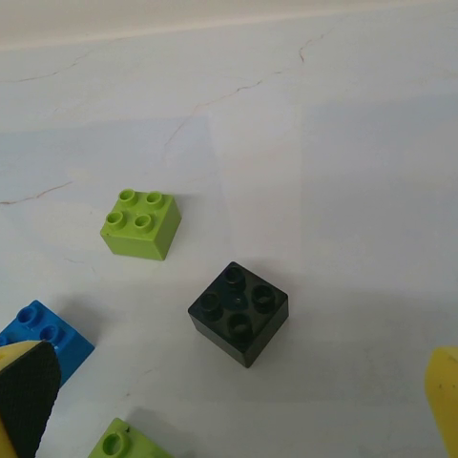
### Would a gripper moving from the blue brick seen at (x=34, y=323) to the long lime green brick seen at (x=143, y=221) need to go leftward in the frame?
no

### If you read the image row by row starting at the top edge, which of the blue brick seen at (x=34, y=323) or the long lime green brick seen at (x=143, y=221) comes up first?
the long lime green brick

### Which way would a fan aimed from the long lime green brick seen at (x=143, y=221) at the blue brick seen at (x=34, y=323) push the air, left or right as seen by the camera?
left

